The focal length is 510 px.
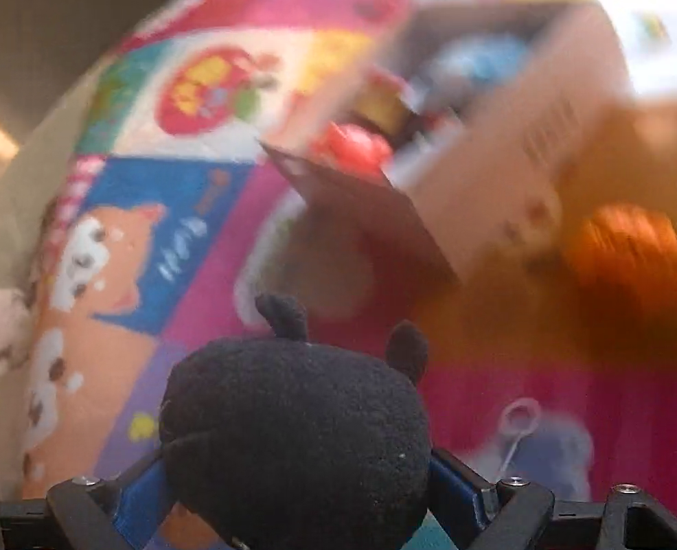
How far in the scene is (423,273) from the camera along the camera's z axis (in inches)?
11.49

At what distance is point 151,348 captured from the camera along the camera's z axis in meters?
0.373

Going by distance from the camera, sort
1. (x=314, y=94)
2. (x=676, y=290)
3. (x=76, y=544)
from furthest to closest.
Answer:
(x=314, y=94), (x=676, y=290), (x=76, y=544)

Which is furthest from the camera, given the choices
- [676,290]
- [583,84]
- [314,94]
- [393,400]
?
[314,94]

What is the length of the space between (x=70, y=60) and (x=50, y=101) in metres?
0.125

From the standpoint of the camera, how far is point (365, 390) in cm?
11.8

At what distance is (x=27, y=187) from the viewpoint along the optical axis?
41.22 inches

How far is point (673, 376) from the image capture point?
17.2 centimetres

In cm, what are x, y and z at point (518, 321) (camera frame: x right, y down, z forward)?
(8.7, 2.0, 23.6)

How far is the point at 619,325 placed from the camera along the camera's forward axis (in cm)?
20.2

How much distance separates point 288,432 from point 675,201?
0.227 meters

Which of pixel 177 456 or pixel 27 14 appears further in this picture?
pixel 27 14

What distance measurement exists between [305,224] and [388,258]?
0.105 metres

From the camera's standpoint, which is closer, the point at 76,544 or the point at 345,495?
the point at 76,544

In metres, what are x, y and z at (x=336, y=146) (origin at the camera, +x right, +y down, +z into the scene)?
(-0.001, -0.090, 0.354)

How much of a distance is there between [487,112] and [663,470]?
179mm

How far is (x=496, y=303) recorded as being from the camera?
0.819 feet

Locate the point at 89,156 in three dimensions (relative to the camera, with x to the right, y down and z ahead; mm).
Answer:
(-291, -148, 550)

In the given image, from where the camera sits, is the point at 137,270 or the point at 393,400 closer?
the point at 393,400

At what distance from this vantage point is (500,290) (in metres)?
0.254

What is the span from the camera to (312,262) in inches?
14.35

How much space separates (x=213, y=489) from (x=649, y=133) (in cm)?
29.3

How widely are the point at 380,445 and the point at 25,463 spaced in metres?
0.385
